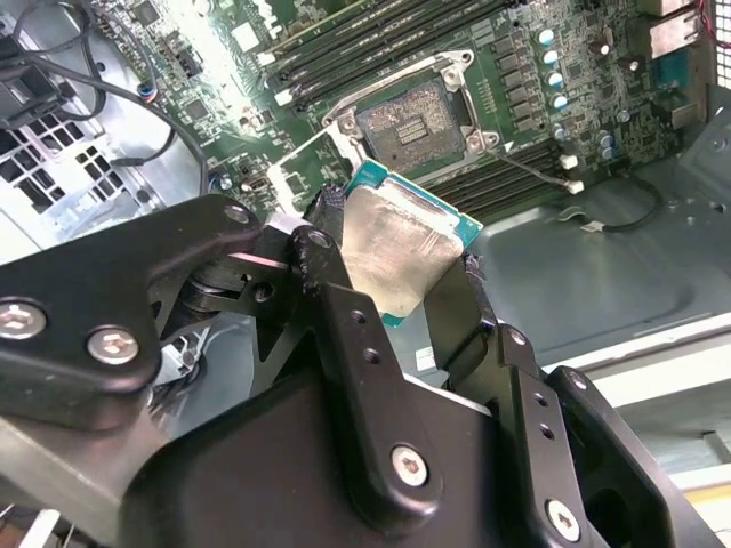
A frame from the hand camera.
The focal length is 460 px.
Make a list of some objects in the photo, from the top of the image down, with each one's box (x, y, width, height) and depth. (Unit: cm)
green motherboard: [98, 0, 600, 221], 27.1 cm
black RAM slot: [292, 0, 213, 111], 28.3 cm
black RAM slot: [278, 0, 140, 81], 26.4 cm
black RAM slot: [288, 0, 181, 86], 26.1 cm
black cable: [61, 10, 46, 112], 27.9 cm
black cable: [32, 56, 176, 139], 25.7 cm
metal CPU socket: [356, 78, 109, 96], 29.8 cm
black cable: [110, 128, 67, 39], 30.8 cm
black cable: [571, 175, 94, 58], 28.7 cm

